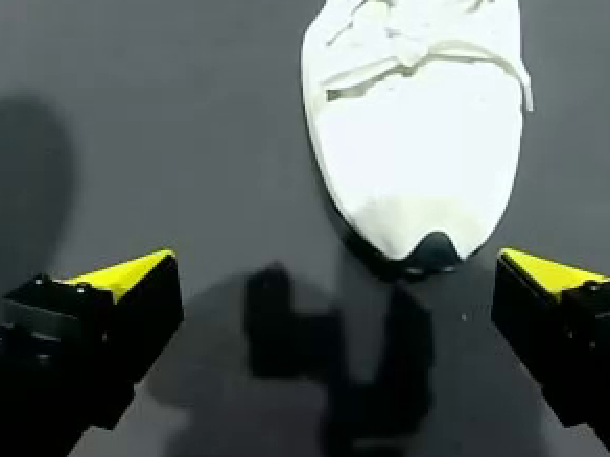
Find the depth of the shoe located at (423, 57). I need it in cm. Roughly is fine.
15 cm.
Find the depth of point (26, 11). I need it in cm. Roughly is fine.
26 cm.
Find the depth of point (575, 132). I need it in cm. Roughly is fine.
22 cm.
Find the depth of point (36, 13). I need it in cm. Roughly is fine.
26 cm.
Find the depth of point (450, 97). I need it in cm. Roughly is fine.
16 cm.
Find the depth of point (101, 111). I need it in cm. Roughly is fine.
24 cm.
Say the depth of point (500, 339). I need it in cm. Roughly is fine.
21 cm.
